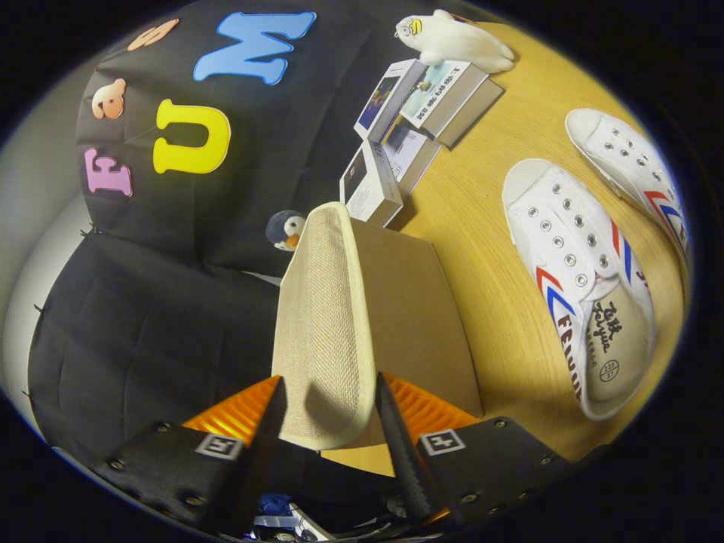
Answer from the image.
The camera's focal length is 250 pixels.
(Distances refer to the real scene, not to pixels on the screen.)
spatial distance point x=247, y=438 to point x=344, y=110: 0.825 m
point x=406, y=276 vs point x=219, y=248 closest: point x=406, y=276
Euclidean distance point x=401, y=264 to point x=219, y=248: 1.068 m
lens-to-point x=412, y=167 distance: 0.392 m
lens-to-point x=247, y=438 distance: 0.064 m
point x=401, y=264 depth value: 0.252 m
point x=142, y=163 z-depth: 0.588 m
